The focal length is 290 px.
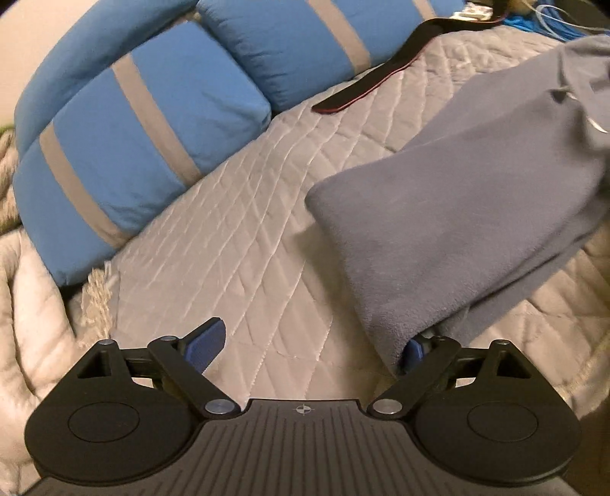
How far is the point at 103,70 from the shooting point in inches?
16.75

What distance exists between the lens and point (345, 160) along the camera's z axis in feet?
1.058

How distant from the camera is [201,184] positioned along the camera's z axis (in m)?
0.500

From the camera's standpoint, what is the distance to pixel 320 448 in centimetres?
4.9

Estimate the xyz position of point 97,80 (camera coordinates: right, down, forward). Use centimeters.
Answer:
(-41.7, -35.7, 37.9)

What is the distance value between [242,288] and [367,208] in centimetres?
15.4

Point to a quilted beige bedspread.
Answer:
[244, 244]

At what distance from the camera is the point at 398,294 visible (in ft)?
0.447

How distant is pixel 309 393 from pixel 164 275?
0.299 metres

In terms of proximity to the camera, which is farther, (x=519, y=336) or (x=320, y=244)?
(x=320, y=244)

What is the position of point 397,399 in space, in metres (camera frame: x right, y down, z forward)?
(0.025, 0.037, 0.064)

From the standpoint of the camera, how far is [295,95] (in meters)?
0.490

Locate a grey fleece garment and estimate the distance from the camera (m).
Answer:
(464, 198), 0.166 m

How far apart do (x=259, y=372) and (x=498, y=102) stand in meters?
0.358

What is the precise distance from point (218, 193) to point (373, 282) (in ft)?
1.177

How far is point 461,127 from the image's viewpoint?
230mm

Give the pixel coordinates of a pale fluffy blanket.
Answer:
(34, 305)

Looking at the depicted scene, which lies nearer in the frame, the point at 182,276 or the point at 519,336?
the point at 519,336

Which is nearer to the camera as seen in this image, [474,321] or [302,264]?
[474,321]

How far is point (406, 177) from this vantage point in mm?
192
